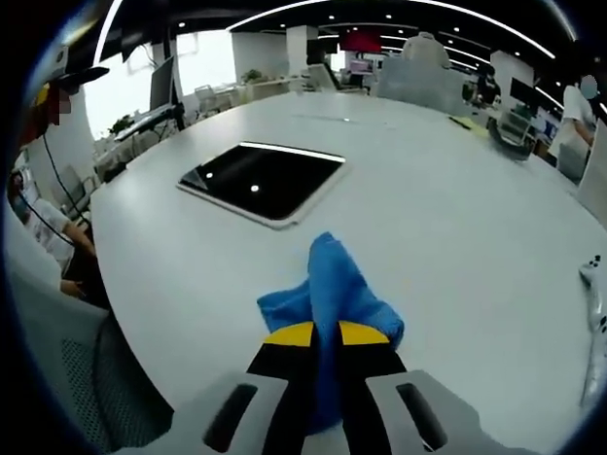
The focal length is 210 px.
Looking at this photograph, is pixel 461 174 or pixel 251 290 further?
pixel 461 174

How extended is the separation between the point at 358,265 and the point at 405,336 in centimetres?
6.7

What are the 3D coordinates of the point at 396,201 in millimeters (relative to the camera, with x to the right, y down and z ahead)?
(103, -29, 212)

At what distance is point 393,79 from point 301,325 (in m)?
1.20

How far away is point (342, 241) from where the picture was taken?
0.18 m

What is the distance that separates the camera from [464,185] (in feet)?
0.77

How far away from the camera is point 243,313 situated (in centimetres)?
13.5

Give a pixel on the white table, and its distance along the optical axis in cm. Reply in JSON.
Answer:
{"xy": [459, 227], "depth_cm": 17.6}

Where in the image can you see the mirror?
(262,180)

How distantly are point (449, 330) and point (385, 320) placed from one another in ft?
0.19

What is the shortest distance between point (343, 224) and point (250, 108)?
78.7 centimetres

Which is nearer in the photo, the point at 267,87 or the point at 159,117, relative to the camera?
the point at 159,117

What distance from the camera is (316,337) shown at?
0.308ft

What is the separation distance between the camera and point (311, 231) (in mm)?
189

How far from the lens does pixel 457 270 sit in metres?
0.14

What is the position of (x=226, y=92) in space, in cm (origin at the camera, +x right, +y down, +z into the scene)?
(-168.3, -284.8, 344.0)

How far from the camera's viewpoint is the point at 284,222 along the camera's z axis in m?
0.20

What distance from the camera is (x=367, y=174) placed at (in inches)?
10.16

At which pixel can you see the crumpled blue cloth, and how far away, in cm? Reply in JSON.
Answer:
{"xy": [333, 285], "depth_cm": 12.0}

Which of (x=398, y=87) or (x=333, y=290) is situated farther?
(x=398, y=87)
